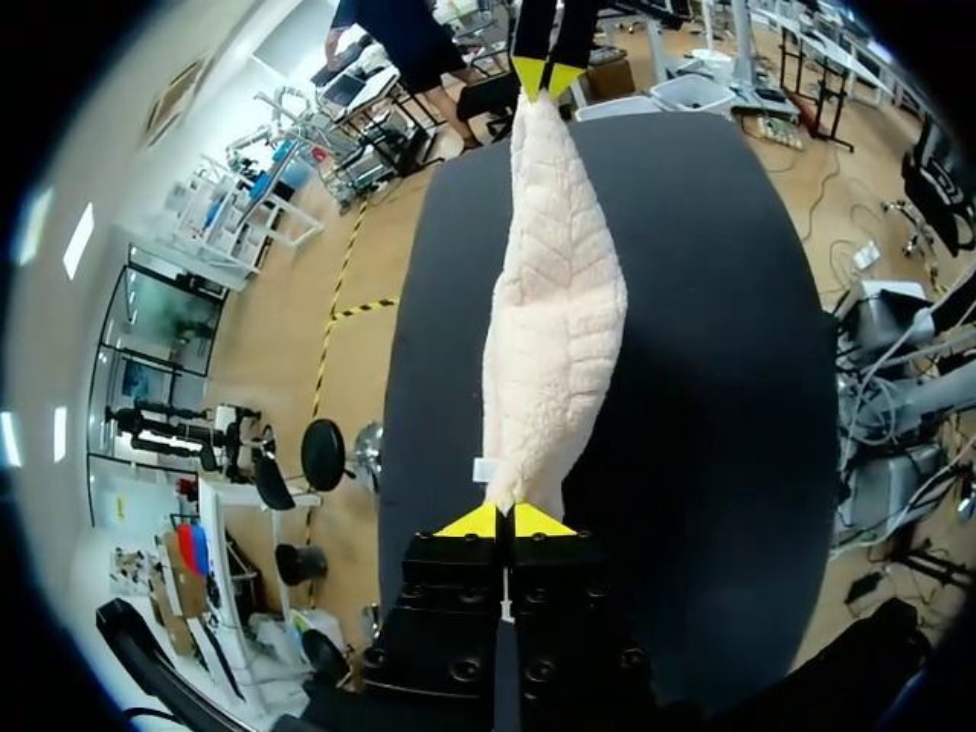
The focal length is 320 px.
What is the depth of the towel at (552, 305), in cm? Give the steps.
Physical size ≈ 6.0 cm
Edge pixels: (492, 297), (624, 315)
Size in pixels = √((624 - 492)² + (315 - 297)²) = 133 px
Depth = focal length · physical size / size in pixels = 320 · 6.0 / 133 = 14.4 cm
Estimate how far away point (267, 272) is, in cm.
259.9
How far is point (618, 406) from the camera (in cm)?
36.3
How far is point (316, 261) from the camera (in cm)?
213.4
